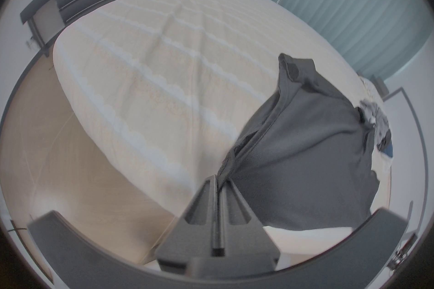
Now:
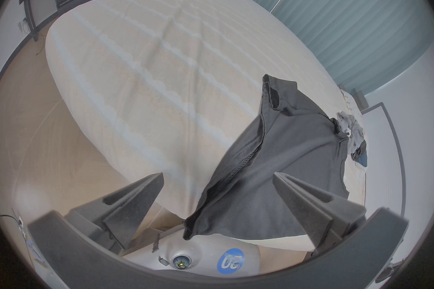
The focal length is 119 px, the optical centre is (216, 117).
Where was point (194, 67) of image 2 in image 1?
[197, 58]
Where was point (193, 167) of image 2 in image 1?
[199, 168]
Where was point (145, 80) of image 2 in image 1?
[144, 76]
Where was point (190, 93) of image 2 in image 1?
[193, 84]
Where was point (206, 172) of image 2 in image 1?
[214, 173]
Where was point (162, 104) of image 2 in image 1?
[163, 99]
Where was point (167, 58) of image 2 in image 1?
[167, 52]
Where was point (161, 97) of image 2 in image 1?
[162, 92]
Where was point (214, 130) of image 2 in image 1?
[222, 124]
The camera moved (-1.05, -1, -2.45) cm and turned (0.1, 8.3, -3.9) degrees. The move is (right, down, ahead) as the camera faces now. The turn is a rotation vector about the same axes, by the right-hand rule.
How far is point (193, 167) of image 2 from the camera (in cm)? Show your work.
Match in image 1: (199, 168)
Lens distortion: small
Corrected for the turn = (199, 168) rotated by (-0.1, -8.3, 3.9) degrees = (177, 168)
Shift in x = 177 − 193 = -16 px
Pixels from centre = 177 − 216 = -39 px
Depth = (focal length × move right − pixels from centre × move ahead) / shift = (119 × (-1.05) − (-39) × (-2.45)) / (-16) = (-124.95 − 95.55) / (-16) = -220.5 / (-16) = 13.8 cm
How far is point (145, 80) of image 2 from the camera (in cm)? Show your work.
Match in image 1: (144, 76)
Lens distortion: too large to triangulate
Estimated depth ≈ 15.3 cm
